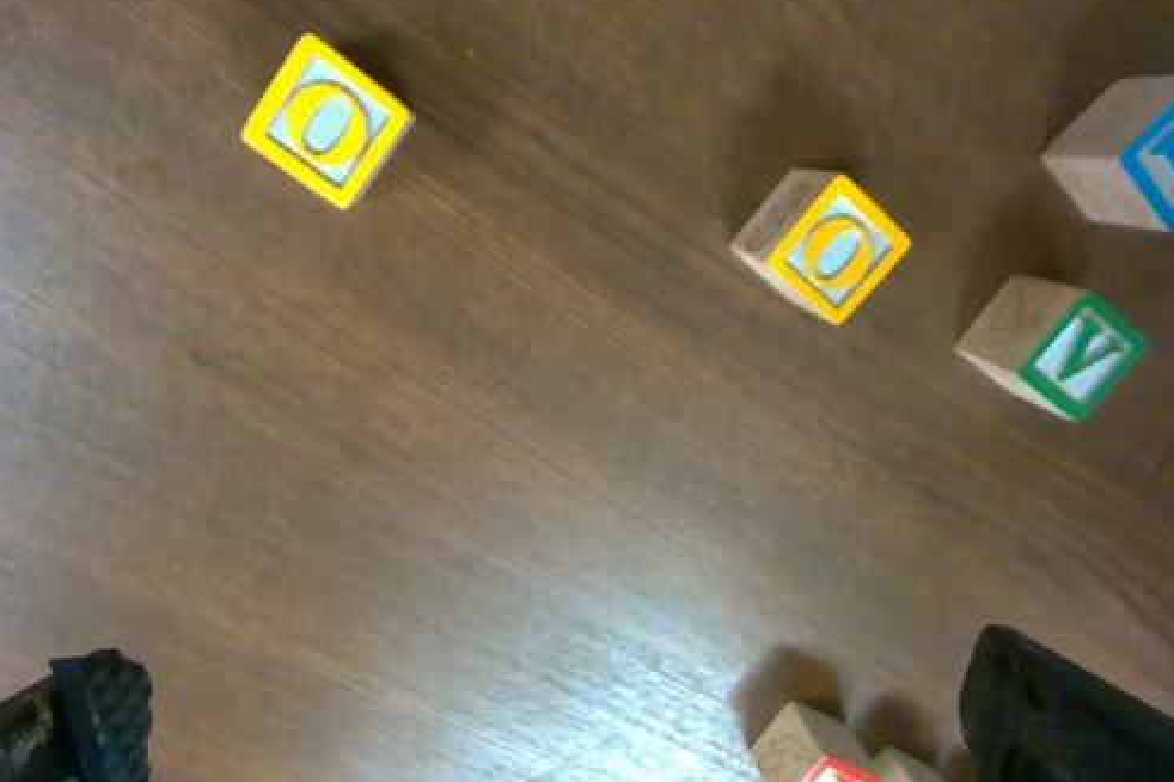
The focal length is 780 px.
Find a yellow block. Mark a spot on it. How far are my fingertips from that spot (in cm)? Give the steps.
Where the fingertips would meet: pixel (524, 689), depth ≈ 9.5 cm
Yellow block: pixel (842, 249), depth ≈ 21.3 cm
Forward = object depth − fingertip depth = 21.3 − 9.5 = 11.8 cm
Right of the fingertips ≈ 8.6 cm
Down from the fingertips ≈ -7.9 cm
Distance = √(forward² + right² + down²) = √(11.8² + 8.6² + (-7.9)²) = 16.6 cm
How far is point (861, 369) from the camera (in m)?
0.26
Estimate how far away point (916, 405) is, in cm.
26.4
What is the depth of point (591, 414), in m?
0.26
